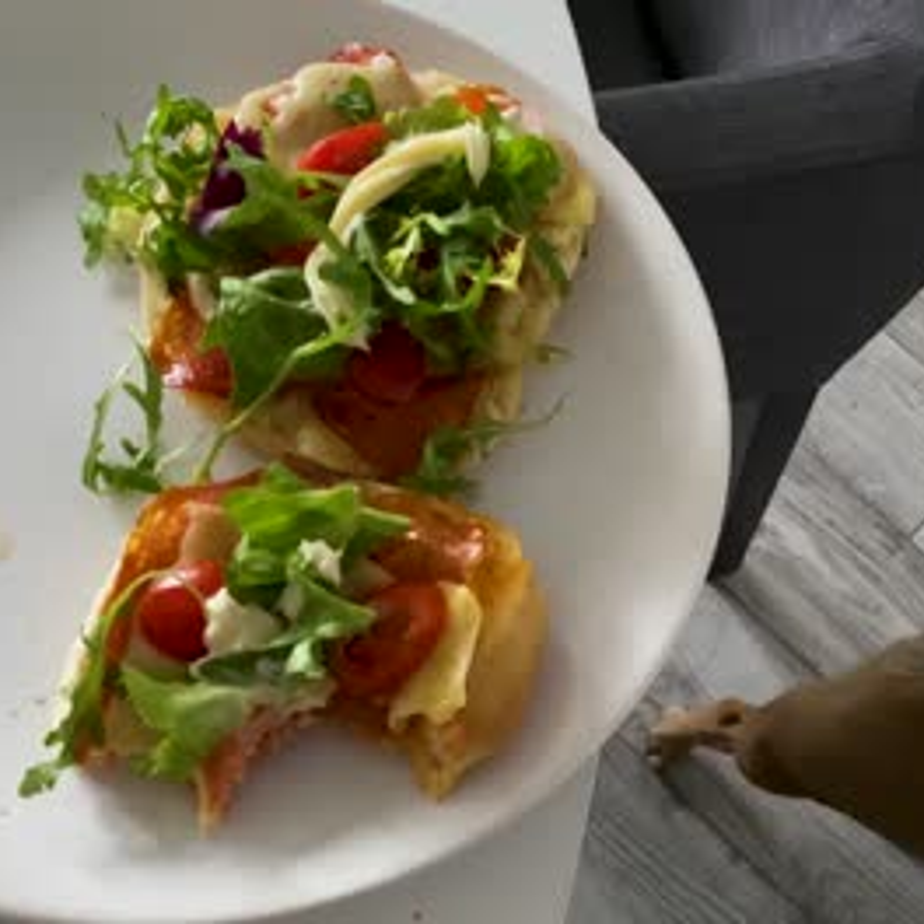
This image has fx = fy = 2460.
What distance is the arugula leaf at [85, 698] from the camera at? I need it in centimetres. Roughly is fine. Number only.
61
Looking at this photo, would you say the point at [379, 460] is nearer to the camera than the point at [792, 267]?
Yes.
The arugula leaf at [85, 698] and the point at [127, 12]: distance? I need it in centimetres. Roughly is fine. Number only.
22
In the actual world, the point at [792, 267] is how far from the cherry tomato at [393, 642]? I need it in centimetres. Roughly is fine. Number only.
30
